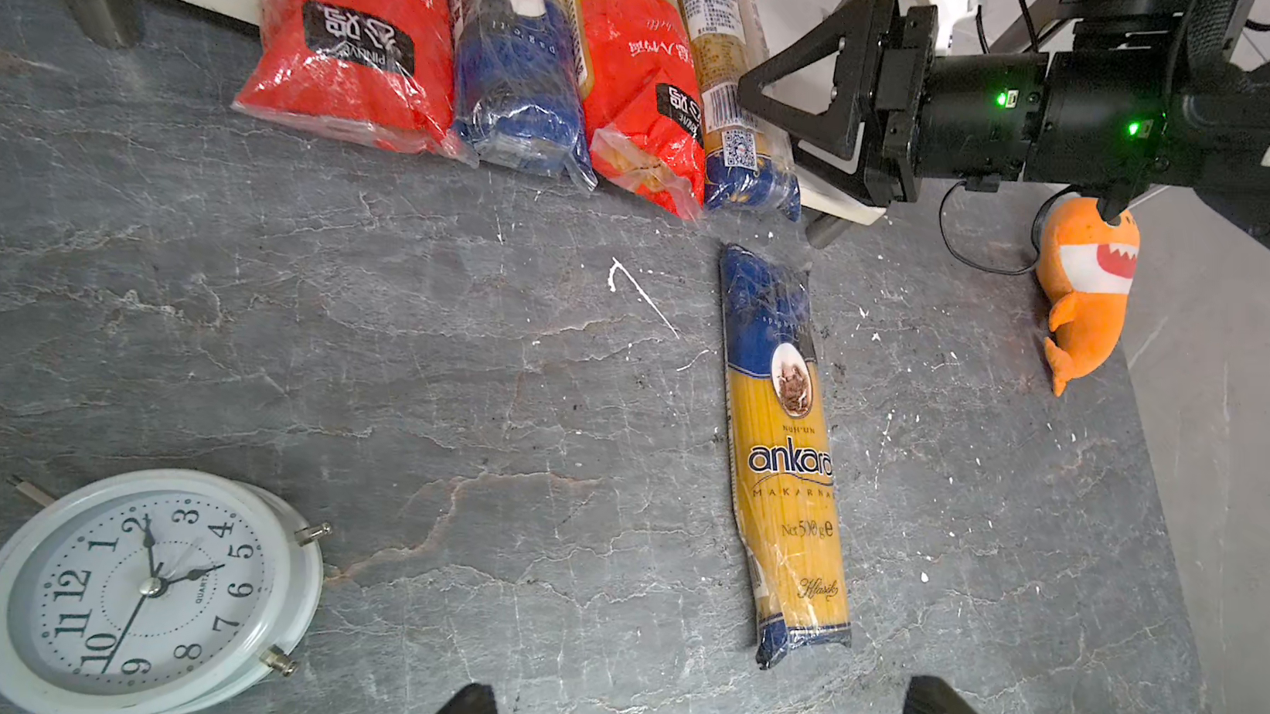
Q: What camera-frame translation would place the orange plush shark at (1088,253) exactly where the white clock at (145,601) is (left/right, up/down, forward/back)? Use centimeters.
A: left by 64.4 / down by 24.2 / back by 40.9
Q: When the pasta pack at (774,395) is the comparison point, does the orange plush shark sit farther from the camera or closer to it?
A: farther
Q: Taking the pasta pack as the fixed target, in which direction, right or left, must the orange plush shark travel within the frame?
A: left
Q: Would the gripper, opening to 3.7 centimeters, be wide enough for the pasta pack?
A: no
